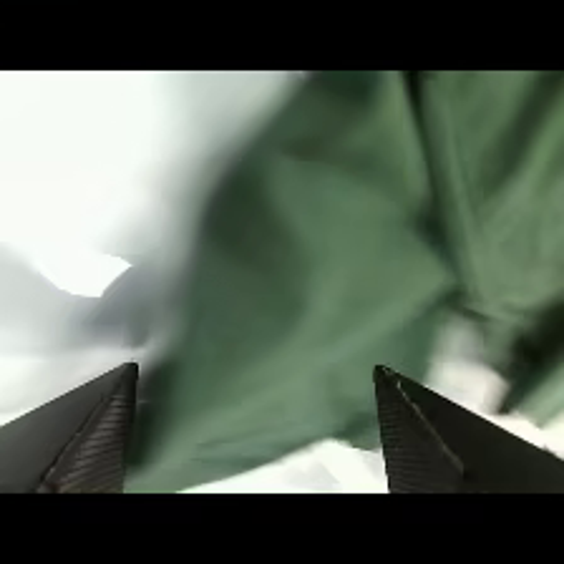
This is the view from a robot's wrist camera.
1. What depth would a depth sensor at the camera report for the point at (164, 159)? Tell me briefly.
The depth is 0.153 metres.
2. What depth would a depth sensor at the camera report for the point at (66, 366)? Tell me briefly.
The depth is 0.176 metres.
3. What depth would a depth sensor at the camera report for the point at (137, 169)? Tell me briefly.
The depth is 0.150 metres.
